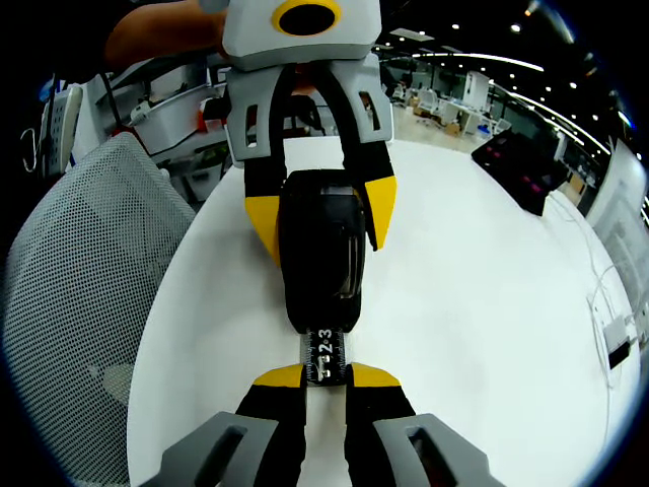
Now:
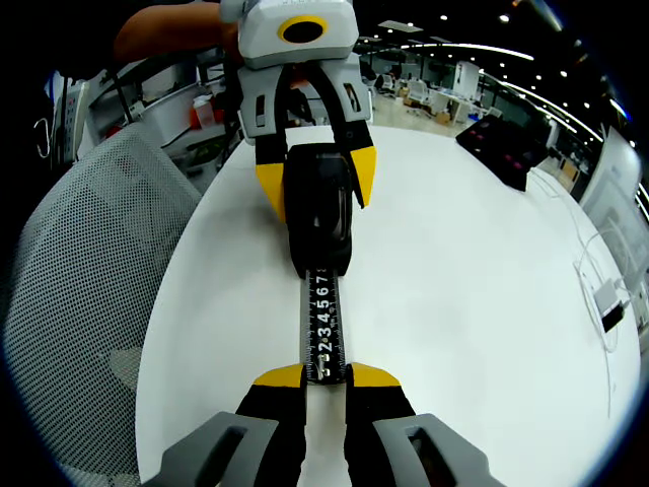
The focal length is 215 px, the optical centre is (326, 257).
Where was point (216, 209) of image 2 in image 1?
[210, 230]
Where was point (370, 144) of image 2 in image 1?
[390, 173]
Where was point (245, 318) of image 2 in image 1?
[236, 368]
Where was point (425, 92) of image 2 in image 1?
[435, 102]
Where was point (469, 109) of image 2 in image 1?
[478, 120]
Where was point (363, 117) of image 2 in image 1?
[383, 137]
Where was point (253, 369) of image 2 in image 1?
hidden
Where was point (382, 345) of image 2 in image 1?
hidden
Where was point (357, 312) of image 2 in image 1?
hidden
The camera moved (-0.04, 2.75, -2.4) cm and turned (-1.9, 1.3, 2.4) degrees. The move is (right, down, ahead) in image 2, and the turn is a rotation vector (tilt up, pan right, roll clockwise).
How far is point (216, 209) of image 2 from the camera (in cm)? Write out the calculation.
Same point in image 1: (210, 230)
Lens distortion: too large to triangulate
Depth ≈ 23.3 cm
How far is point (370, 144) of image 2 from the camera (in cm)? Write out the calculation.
Same point in image 1: (390, 173)
Lens distortion: too large to triangulate
Depth ≈ 14.7 cm
